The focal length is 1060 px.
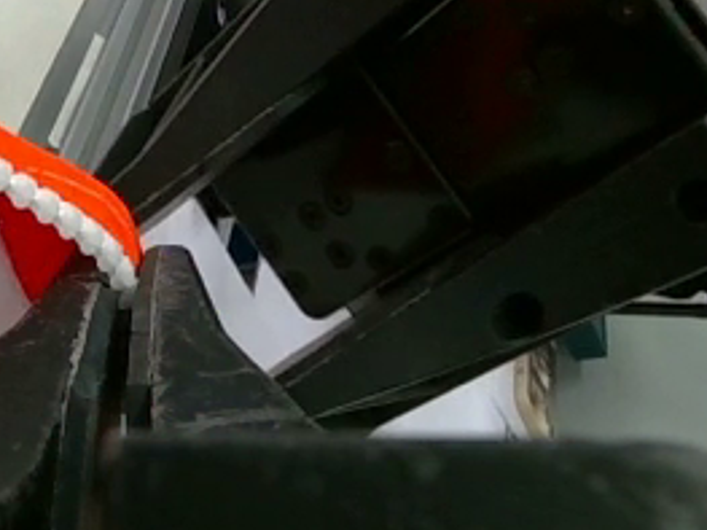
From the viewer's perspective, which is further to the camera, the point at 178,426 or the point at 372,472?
the point at 178,426

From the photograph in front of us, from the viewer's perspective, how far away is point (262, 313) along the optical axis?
20.27 inches

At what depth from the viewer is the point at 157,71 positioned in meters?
0.451

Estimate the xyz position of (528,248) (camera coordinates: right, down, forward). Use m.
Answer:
(0.028, -0.003, 0.181)

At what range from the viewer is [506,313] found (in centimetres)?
18.4

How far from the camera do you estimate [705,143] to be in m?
0.172

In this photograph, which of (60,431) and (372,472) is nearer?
(372,472)

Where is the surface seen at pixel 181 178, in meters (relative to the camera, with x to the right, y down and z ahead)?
(-0.029, -0.014, 0.177)

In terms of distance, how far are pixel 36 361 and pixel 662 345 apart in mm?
2936

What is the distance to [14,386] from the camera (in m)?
0.090

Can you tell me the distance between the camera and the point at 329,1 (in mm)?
177

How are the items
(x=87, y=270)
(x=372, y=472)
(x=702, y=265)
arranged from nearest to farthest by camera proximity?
(x=372, y=472)
(x=87, y=270)
(x=702, y=265)

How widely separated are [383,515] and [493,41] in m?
0.161

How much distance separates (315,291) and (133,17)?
267 mm

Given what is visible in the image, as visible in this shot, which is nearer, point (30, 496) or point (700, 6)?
point (30, 496)

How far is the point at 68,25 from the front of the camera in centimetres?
40.4

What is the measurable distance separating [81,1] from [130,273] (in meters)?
0.315

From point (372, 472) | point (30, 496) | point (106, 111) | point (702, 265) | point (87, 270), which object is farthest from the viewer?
point (106, 111)

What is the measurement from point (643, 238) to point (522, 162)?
27 millimetres

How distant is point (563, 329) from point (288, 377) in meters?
0.046

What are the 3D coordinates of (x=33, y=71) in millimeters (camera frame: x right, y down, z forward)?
(-118, -71, 375)

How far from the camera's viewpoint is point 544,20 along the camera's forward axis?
0.182 meters

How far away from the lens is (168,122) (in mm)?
177
